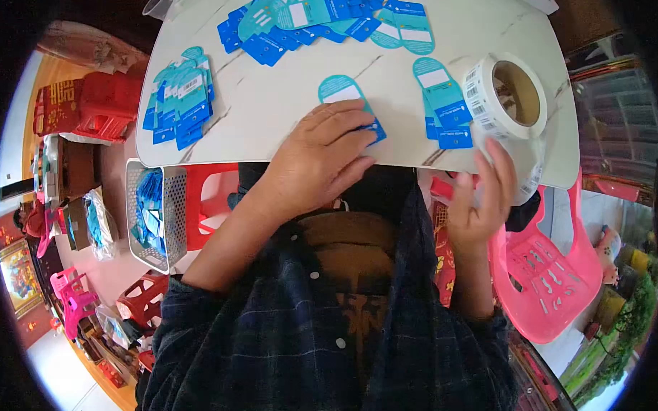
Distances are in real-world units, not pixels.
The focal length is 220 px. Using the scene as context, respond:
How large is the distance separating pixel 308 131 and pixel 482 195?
0.182 m

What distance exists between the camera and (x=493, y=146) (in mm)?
176

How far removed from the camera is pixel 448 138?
0.728ft

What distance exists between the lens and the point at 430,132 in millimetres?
224

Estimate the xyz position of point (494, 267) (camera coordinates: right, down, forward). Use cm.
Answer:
(45.4, 17.0, 46.2)

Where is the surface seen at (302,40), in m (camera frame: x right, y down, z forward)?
(-0.034, -0.204, 0.216)

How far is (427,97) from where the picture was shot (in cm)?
21.7

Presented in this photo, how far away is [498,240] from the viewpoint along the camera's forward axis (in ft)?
1.434

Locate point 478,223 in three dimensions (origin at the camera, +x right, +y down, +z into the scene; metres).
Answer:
(0.157, 0.018, 0.195)

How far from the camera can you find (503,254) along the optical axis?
1.480 feet

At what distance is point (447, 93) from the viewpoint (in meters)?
0.214

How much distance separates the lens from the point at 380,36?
209 mm

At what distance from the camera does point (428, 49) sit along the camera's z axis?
0.205 metres
